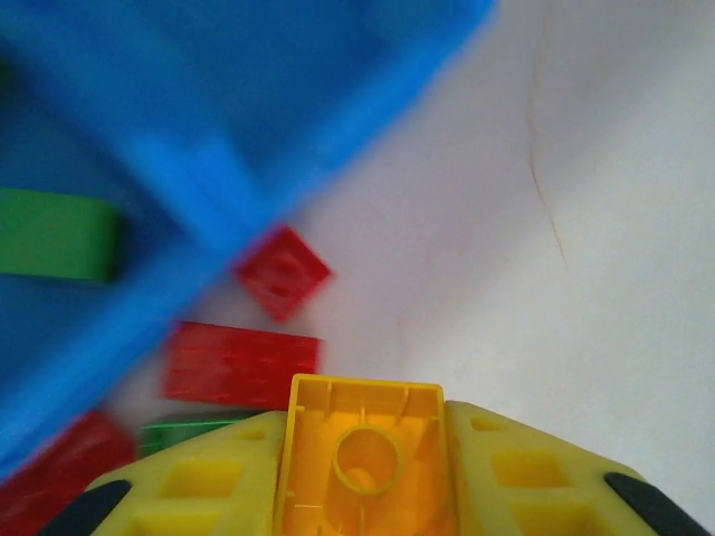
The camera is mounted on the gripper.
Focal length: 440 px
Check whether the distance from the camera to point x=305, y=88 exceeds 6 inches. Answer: Yes
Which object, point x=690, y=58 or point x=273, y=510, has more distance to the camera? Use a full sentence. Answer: In this photo, of point x=690, y=58 and point x=273, y=510, the more distant one is point x=690, y=58.
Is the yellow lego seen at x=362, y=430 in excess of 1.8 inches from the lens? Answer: Yes
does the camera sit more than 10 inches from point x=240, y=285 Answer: No
